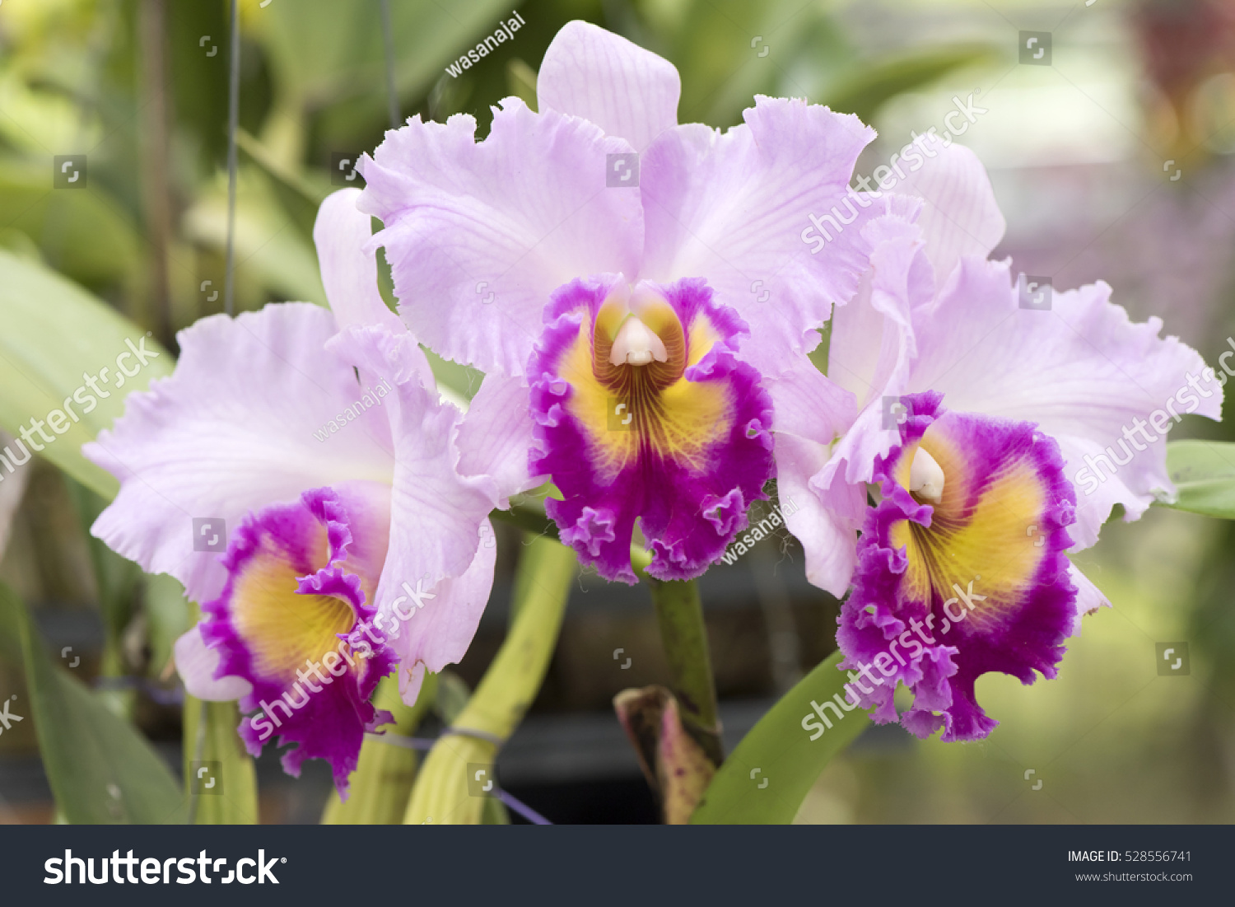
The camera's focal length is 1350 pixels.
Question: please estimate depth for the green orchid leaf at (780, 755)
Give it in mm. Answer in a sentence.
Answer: Its depth is about 369 mm.

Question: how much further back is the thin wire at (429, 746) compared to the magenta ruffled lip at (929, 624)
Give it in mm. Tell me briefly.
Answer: Around 130 mm deeper.

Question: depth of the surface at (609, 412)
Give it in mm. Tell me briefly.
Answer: Close to 310 mm.

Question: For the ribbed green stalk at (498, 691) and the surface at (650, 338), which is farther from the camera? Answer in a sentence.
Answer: That would be the ribbed green stalk at (498, 691).

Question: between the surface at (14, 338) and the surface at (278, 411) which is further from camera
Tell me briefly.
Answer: The surface at (14, 338), by depth.

